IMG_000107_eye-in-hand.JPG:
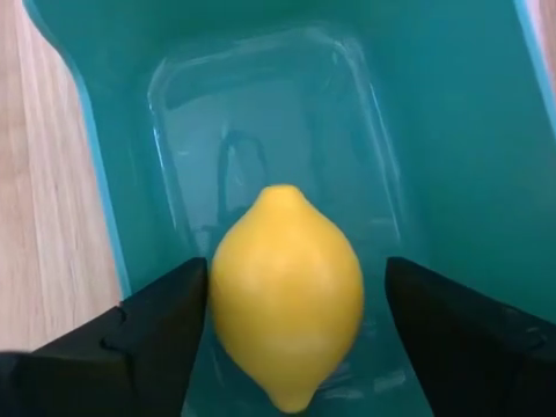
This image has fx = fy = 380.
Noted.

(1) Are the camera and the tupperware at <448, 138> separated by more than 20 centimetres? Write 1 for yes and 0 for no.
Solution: 0
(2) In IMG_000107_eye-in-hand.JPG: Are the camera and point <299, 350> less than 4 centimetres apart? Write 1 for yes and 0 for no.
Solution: 0
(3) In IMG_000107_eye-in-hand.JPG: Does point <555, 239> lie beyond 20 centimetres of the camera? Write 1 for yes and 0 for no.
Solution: 0
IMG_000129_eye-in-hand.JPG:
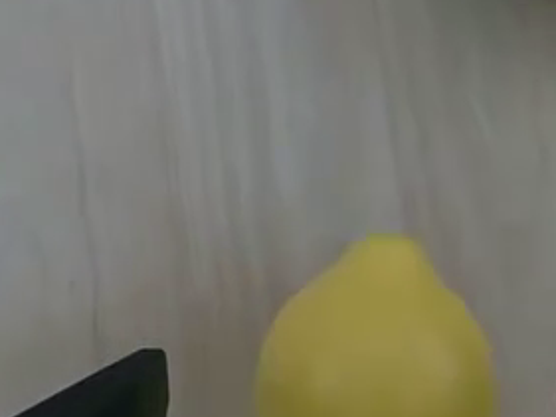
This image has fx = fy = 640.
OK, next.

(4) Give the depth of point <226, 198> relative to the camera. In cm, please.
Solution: I'd estimate 13.6 centimetres.
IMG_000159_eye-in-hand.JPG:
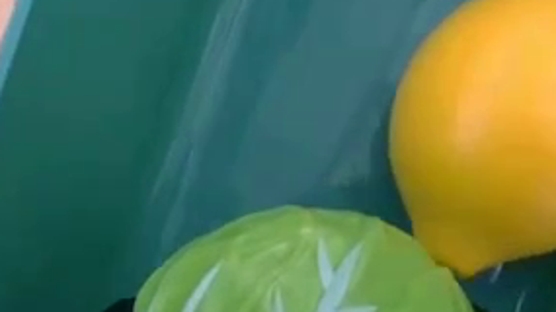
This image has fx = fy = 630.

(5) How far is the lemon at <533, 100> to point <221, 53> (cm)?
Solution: Estimated: 6.7 centimetres.
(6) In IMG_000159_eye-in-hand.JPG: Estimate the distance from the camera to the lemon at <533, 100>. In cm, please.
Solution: 10.2 centimetres or so.
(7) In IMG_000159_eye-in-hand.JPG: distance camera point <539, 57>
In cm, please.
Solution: Estimated at 10.1 centimetres.
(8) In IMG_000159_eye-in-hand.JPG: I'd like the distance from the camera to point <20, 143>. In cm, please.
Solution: The camera is 9.3 centimetres from point <20, 143>.
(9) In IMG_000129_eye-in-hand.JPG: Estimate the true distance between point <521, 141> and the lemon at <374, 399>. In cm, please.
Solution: Best guess: 7.5 centimetres.
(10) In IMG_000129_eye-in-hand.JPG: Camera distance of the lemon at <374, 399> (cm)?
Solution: About 9.6 centimetres from the camera.
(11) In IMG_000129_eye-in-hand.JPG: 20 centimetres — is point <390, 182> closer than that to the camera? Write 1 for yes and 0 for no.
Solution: 1
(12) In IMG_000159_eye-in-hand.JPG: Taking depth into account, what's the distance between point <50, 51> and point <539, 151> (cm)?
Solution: Roughly 7.7 centimetres in a straight line.
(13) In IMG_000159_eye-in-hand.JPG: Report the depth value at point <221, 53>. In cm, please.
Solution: About 14.2 centimetres from the camera.
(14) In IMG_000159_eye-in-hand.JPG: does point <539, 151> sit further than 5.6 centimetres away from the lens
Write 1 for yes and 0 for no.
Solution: 1
